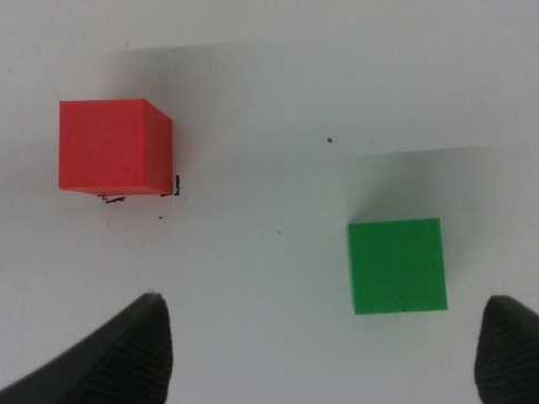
Input: The red cube at (115, 144) relative to the end effector axis, up/down, as seen from the wrist camera? [cm]
Output: up 0.6 centimeters
Input: The distance from the gripper fingertips to the green cube at (396, 266) is what? [cm]
Output: 16.0 centimeters
Input: What's the depth of the red cube at (115, 144) in this frame? [cm]
Output: 26.7 centimeters
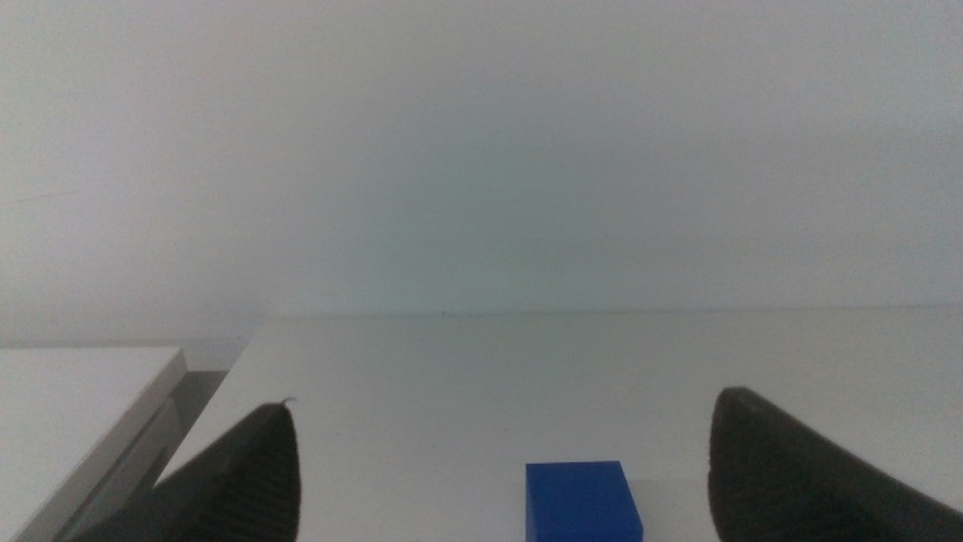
Input: The blue cube at (583, 502) relative to the end effector axis, up/down, as seen from the wrist camera? [cm]
Output: down 15.4 centimeters
Input: What's the depth of the blue cube at (583, 502) in this frame? [cm]
Output: 33.6 centimeters
